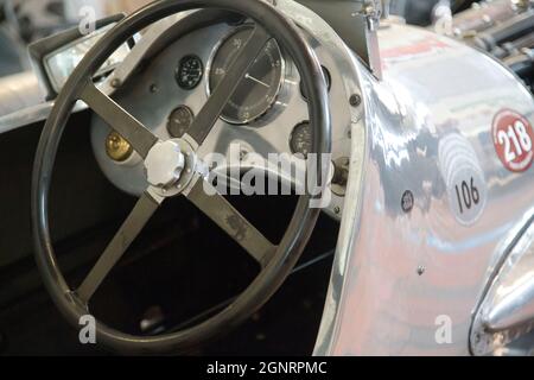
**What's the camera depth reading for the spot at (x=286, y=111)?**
~5.2 ft

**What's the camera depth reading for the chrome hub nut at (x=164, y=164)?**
~4.8 ft

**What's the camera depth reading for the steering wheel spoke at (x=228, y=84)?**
~4.7 ft

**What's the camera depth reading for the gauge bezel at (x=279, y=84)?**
~5.1 ft

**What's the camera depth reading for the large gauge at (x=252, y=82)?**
~5.3 ft

